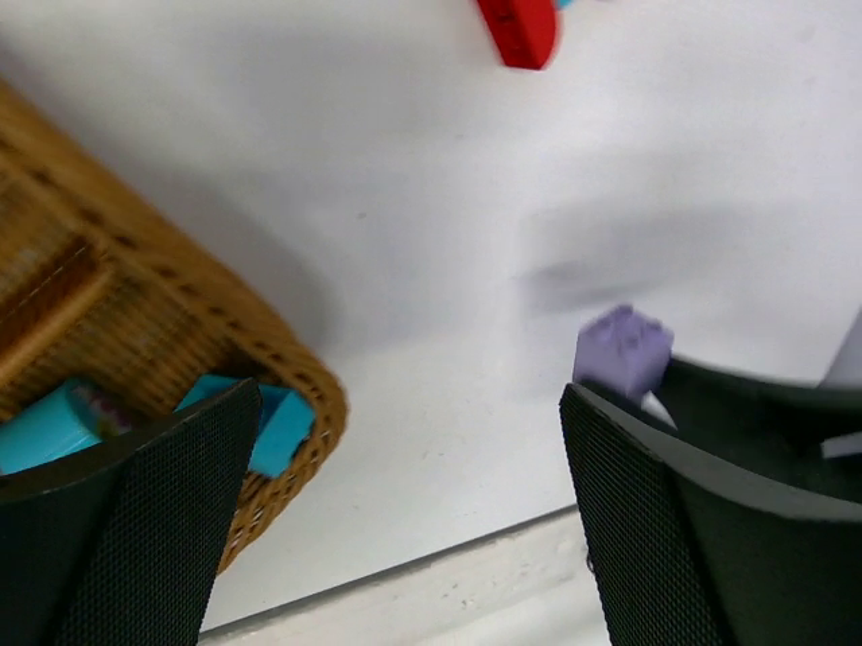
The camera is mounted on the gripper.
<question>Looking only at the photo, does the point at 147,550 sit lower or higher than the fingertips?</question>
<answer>In the photo, the point at 147,550 appears lower than the fingertips.</answer>
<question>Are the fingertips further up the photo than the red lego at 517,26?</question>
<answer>No.</answer>
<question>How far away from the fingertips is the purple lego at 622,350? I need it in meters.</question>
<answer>0.133 meters, roughly.</answer>
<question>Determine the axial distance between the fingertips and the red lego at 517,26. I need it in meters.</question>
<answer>About 0.166 meters.</answer>
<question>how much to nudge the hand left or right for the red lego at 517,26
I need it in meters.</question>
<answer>Maybe 0.043 meters to the right.</answer>
